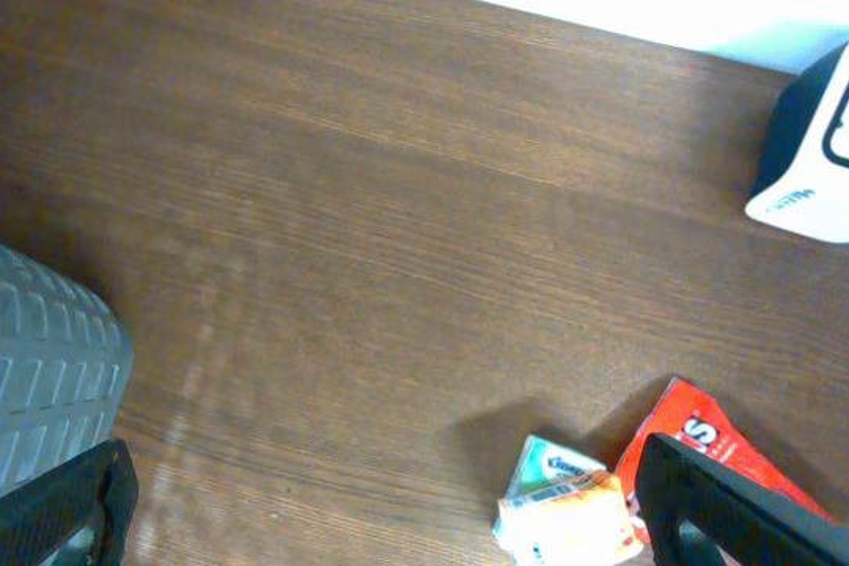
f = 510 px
> The red packet at (687, 417) — how far ahead of the fingertips along the approach axis?
About 8.5 inches.
> Does the grey ribbed bin at (8, 352) lie on the left-hand or right-hand side of the gripper?
The grey ribbed bin at (8, 352)? left.
> depth from camera for the grey ribbed bin at (8, 352)
Roughly 8.9 inches from the viewpoint.
> From the jaws, how far left or right is the red packet at (687, 417)?
Just about 8.5 inches right.
